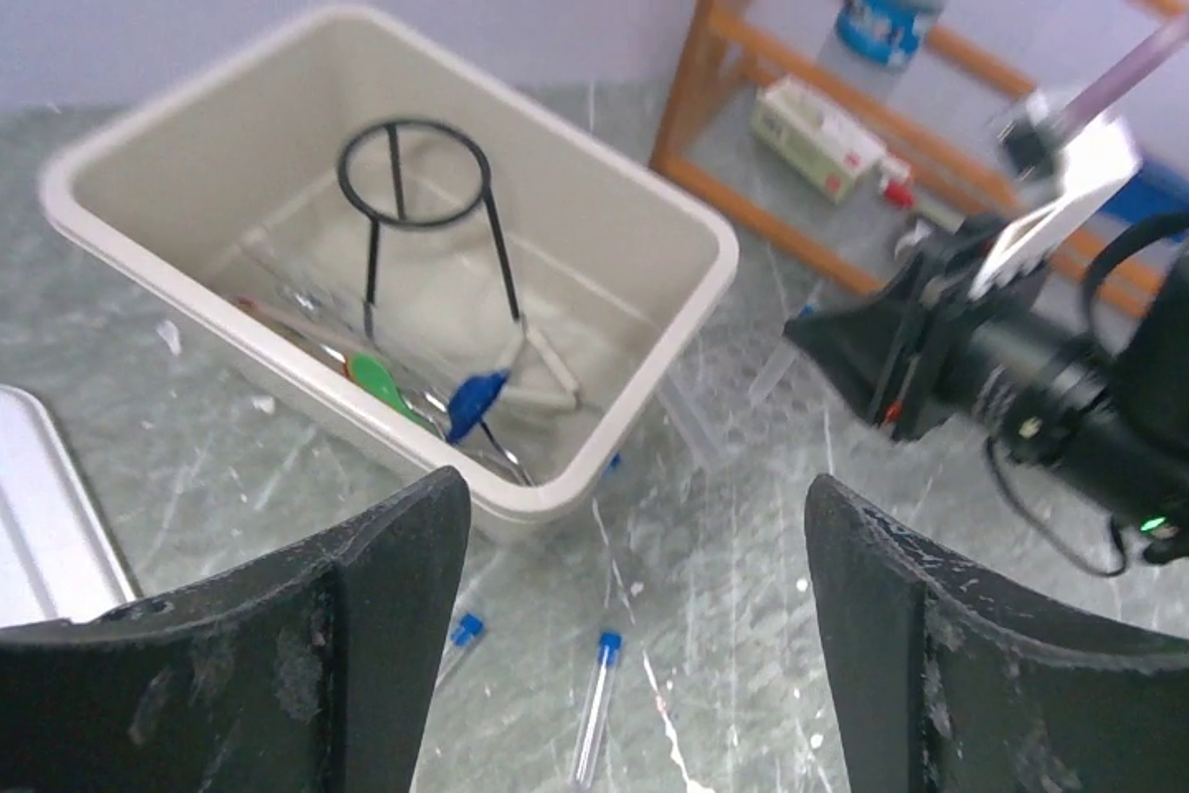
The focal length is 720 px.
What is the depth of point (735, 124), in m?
0.669
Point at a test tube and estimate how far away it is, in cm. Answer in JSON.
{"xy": [611, 643], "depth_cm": 41.9}
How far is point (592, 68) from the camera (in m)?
0.644
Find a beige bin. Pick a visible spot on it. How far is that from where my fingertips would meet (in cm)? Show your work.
Where the fingertips would meet: at (636, 485), depth ≈ 14.9 cm
Beige bin: at (192, 190), depth ≈ 39.0 cm
Ahead = object depth - fingertip depth = 39.0 - 14.9 = 24.1 cm
Right of the fingertips ≈ -25.5 cm
Down from the fingertips ≈ -13.4 cm
Total distance = √(ahead² + right² + down²) = √(24.1² + (-25.5)² + (-13.4)²) = 37.6 cm
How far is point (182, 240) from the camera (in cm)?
40.0
